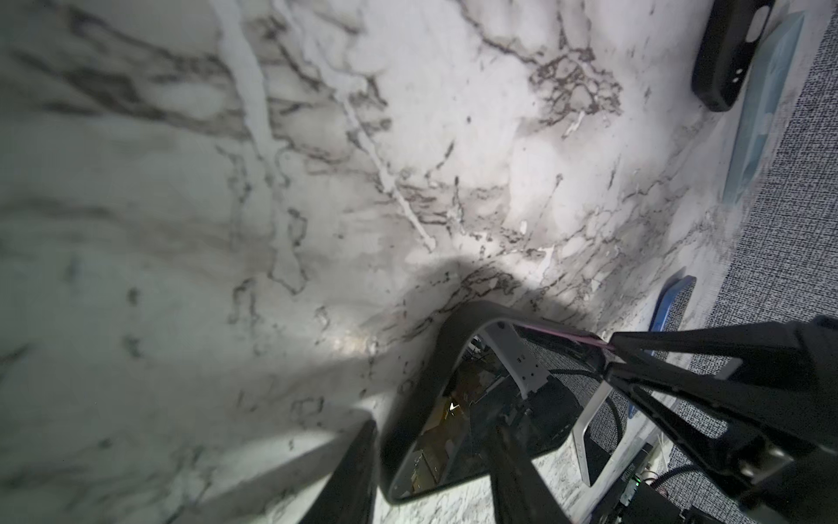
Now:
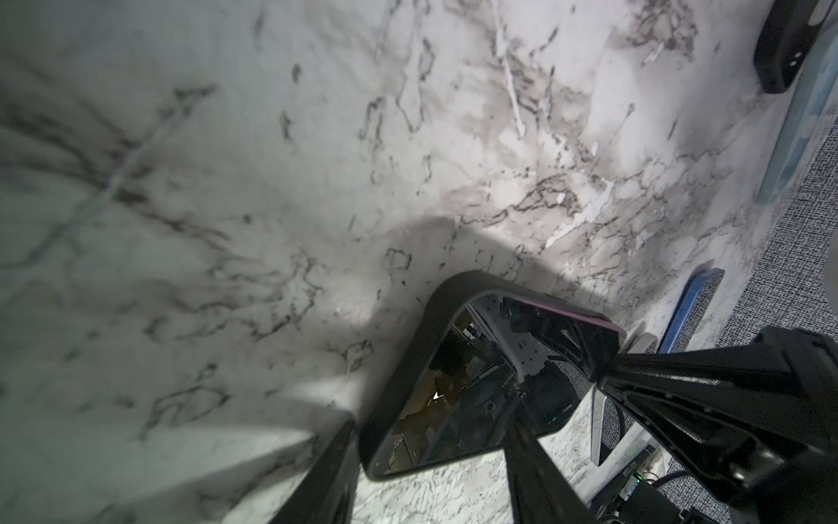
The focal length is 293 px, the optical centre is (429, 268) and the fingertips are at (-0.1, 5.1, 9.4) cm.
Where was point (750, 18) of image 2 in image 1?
[680, 55]
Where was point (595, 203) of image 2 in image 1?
[535, 272]
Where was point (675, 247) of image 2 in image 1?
[638, 273]
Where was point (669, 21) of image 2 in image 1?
[586, 90]
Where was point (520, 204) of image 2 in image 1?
[446, 306]
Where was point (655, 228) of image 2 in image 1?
[611, 266]
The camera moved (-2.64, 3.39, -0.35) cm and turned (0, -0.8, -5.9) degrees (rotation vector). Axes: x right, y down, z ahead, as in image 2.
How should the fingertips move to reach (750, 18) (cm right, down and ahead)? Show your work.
In image 1: (680, 55)
Lens distortion: small
Corrected for the turn = (680, 55) rotated by (0, 0.8, 5.9) degrees = (708, 80)
Disparity in y = 80 - 18 = 62 px
Pixels from centre = 80 - 268 = -188 px
Depth = (focal length * move down - pixels from centre * move ahead) / disparity = (293 * 3.39 - (-188) * (-0.35)) / 62 = (993.27 - 65.8) / 62 = 927.47 / 62 = 15.0 cm
Right of the camera ~ 16.4 cm
Down from the camera ~ -12.1 cm
Offset = (right, down, depth) - fingertips = (16.4, -12.1, 15.0) - (-0.1, 5.1, 9.4) = (16.5, -17.2, 5.6) cm
Between the fingers? no
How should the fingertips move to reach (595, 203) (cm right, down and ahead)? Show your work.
In image 1: (535, 272)
Lens distortion: small
Corrected for the turn = (535, 272) rotated by (0, 0.8, 5.9) degrees = (539, 283)
Disparity in y = 283 - 203 = 80 px
Pixels from centre = 283 - 268 = 15 px
Depth = (focal length * move down - pixels from centre * move ahead) / disparity = (293 * 3.39 - 15 * (-0.35)) / 80 = (993.27 - (-5.25)) / 80 = 998.52 / 80 = 12.5 cm
Right of the camera ~ 7.0 cm
Down from the camera ~ -2.6 cm
Offset = (right, down, depth) - fingertips = (7.0, -2.6, 12.5) - (-0.1, 5.1, 9.4) = (7.1, -7.7, 3.1) cm
Between the fingers? no
